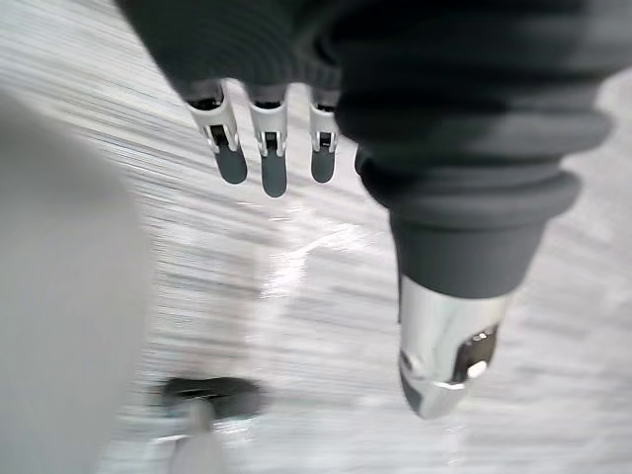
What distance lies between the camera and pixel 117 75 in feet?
1.678

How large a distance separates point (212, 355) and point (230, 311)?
0.083m

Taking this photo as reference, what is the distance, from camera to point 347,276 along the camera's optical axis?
64.8cm

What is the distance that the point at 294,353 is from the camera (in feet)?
1.967

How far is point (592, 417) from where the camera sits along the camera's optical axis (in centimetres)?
93.6

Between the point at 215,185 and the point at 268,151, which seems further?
the point at 215,185

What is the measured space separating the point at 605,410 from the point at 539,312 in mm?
461

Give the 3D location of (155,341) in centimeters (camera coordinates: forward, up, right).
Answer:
(50.9, -16.4, -28.6)

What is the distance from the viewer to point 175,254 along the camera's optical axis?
0.526m

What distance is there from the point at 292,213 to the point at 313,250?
87 mm

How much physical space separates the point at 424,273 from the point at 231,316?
537 millimetres

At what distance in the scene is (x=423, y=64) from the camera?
2.02 inches

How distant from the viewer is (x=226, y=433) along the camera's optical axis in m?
0.546

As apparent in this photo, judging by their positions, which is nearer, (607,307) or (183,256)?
(183,256)

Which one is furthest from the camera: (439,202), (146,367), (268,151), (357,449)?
(357,449)

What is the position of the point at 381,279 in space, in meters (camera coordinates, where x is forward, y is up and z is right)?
(0.679, -0.080, 0.131)

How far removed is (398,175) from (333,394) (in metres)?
0.650

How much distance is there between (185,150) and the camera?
541mm

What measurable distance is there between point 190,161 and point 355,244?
14.41 inches

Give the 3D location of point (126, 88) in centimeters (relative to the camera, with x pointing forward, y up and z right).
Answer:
(51.5, 26.8, -33.8)

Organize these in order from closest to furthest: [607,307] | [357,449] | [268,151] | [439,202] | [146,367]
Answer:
[439,202] < [268,151] < [146,367] < [357,449] < [607,307]

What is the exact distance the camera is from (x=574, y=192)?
66 mm

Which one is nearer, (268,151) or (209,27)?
(209,27)
